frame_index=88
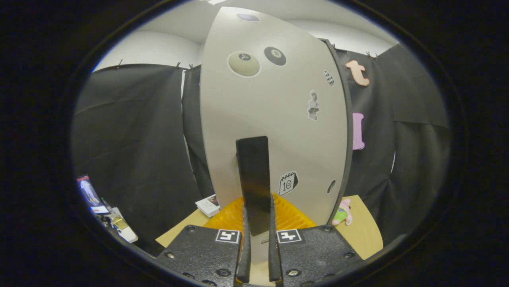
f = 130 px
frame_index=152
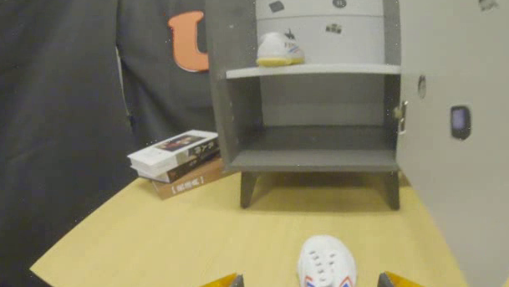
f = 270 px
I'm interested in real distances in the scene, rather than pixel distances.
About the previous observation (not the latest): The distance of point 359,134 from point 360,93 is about 18 cm.
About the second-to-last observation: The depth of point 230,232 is 7 cm.
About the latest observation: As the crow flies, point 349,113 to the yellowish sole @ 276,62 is 29 cm.
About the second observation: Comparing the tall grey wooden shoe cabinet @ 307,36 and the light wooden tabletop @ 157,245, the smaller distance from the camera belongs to the light wooden tabletop.
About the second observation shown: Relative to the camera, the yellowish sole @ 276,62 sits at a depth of 48 cm.
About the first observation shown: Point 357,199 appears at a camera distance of 36 cm.
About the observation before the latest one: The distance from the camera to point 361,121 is 36 cm.
